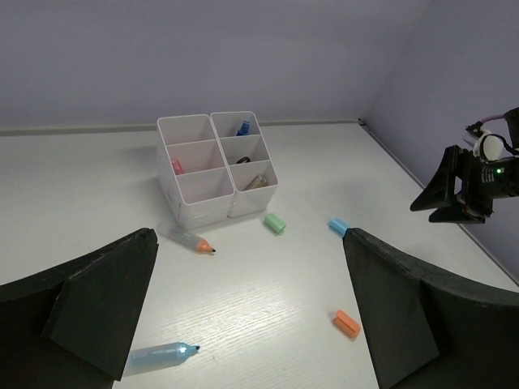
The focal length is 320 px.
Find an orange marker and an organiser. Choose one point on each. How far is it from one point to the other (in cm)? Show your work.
Orange marker: pixel (343, 322), depth ~ 49.6 cm
Organiser: pixel (225, 178), depth ~ 56.2 cm
Gap across the image ~ 29.9 cm
Depth gap = 56.2 - 49.6 = 6.6 cm
Distance = sqrt(gap across the image**2 + depth gap**2) = sqrt(29.9**2 + 6.6**2) = 30.6 cm
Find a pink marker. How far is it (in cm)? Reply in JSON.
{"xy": [177, 168], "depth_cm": 54.8}
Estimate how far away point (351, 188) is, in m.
0.765
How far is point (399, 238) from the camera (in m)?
0.686
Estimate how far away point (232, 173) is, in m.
0.574
